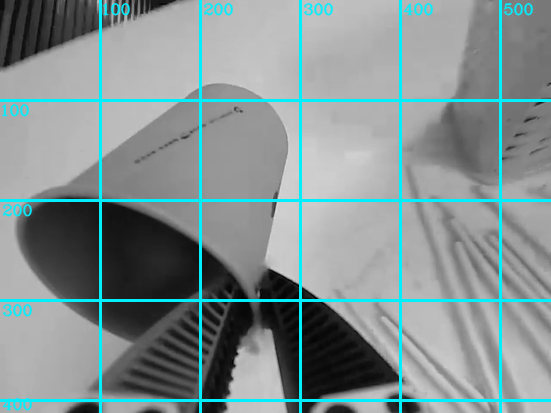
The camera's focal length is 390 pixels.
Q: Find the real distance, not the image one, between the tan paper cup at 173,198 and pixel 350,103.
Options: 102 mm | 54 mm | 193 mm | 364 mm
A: 193 mm
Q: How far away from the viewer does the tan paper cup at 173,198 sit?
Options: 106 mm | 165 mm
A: 106 mm
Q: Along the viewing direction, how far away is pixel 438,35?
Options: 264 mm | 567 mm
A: 264 mm
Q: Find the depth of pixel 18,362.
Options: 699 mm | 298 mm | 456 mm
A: 298 mm
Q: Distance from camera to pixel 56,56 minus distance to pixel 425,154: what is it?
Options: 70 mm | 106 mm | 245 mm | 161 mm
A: 106 mm
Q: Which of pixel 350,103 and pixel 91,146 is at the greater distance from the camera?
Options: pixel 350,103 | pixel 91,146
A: pixel 91,146
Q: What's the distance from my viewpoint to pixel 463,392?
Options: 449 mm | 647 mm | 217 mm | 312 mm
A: 217 mm
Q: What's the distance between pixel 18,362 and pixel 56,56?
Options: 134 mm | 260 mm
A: 260 mm
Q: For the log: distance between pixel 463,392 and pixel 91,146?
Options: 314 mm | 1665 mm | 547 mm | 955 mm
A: 314 mm
